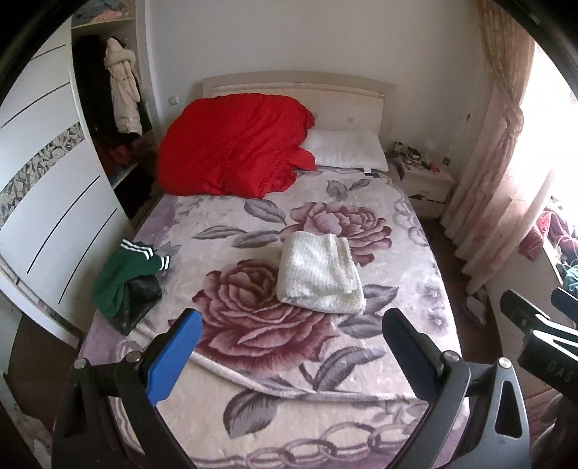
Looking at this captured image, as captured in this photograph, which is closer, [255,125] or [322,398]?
[322,398]

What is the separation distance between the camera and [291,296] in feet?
2.864

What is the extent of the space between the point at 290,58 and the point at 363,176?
1240 mm

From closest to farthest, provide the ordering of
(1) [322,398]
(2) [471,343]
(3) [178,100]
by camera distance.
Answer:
(1) [322,398] → (2) [471,343] → (3) [178,100]

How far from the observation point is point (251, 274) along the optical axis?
1035 millimetres

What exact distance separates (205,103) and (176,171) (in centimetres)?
62.9

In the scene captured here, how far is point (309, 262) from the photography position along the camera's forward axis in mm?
947

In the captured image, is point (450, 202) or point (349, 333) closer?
point (349, 333)

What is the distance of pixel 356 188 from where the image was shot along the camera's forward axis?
154.1cm

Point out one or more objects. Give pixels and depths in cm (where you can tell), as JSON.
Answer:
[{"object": "cluttered nightstand", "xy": [426, 177], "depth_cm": 181.3}, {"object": "dark garment", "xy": [138, 303], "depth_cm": 82.4}, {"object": "white pillow", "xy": [347, 151], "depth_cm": 169.6}, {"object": "cream coat", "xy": [123, 93]}, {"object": "white wardrobe", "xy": [47, 202]}, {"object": "bunched red quilt", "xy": [234, 144], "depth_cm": 135.6}]

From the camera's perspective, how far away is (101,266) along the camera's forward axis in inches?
55.58

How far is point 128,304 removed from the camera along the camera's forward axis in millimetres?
775

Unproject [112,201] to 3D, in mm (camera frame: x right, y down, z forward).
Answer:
(-1605, -411, 1490)

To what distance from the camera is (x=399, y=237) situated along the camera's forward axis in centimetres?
124.1

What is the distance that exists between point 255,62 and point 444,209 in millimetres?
2447

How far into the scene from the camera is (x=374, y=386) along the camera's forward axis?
0.690 m

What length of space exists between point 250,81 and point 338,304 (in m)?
1.929

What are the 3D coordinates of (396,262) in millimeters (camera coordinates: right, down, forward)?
(558, 81, 1105)
